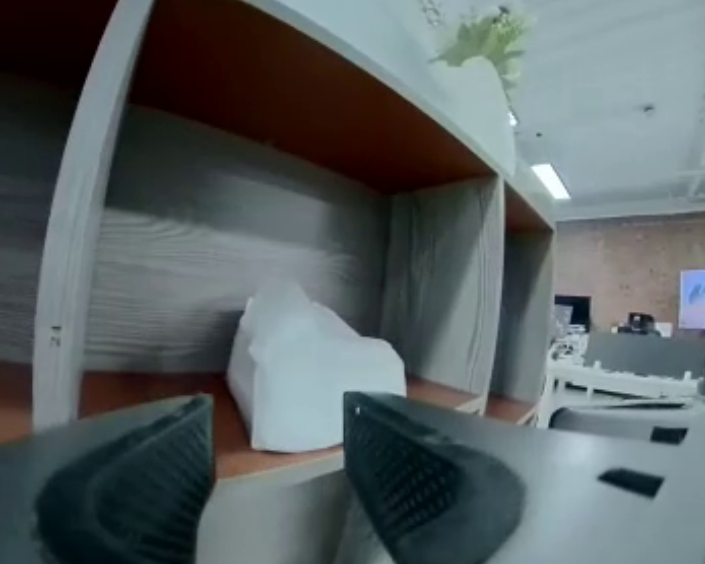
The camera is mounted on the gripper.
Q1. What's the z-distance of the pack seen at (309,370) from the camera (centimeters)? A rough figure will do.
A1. 14

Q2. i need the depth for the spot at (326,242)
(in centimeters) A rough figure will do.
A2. 29

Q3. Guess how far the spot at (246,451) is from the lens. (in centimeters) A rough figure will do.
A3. 13

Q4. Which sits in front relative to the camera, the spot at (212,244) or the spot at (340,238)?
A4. spot at (212,244)

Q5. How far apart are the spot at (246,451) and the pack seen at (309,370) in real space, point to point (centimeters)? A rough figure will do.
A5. 5

